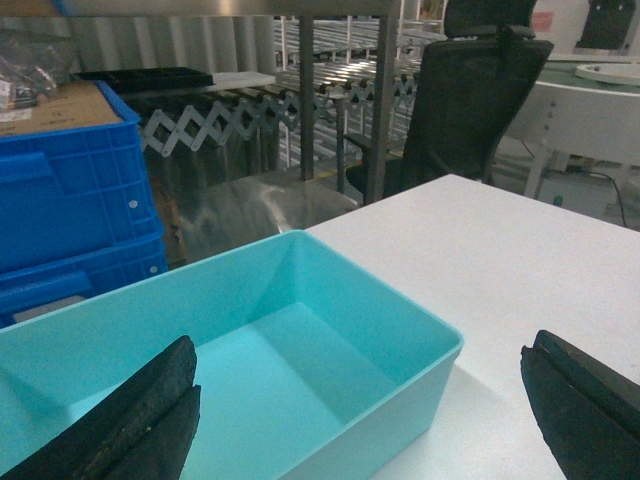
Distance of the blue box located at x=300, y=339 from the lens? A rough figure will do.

45 cm

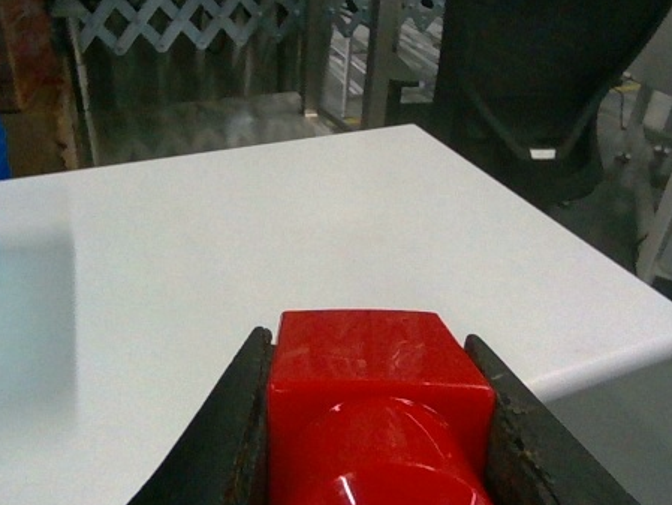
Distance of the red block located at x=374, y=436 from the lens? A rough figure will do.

7 cm

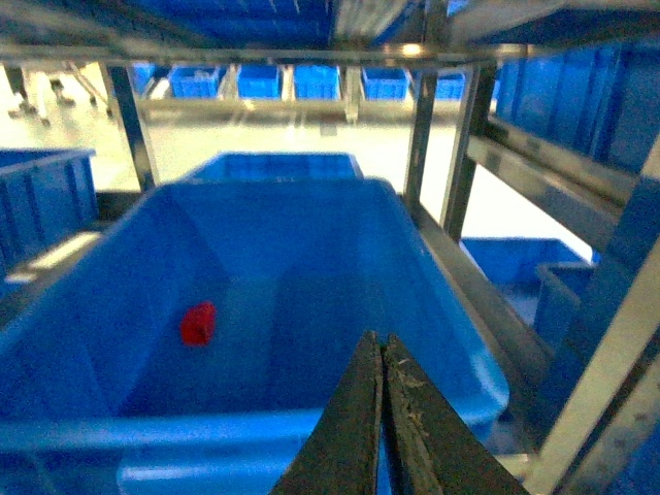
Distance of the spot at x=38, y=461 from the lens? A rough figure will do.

21 cm

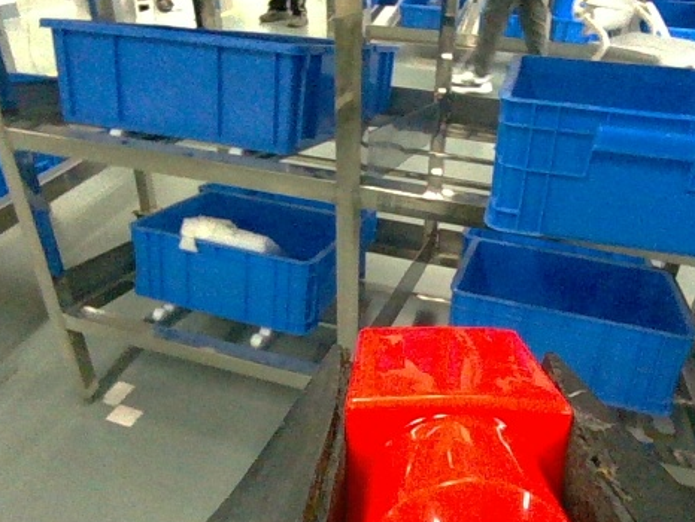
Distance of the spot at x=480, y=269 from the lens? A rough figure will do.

136 cm

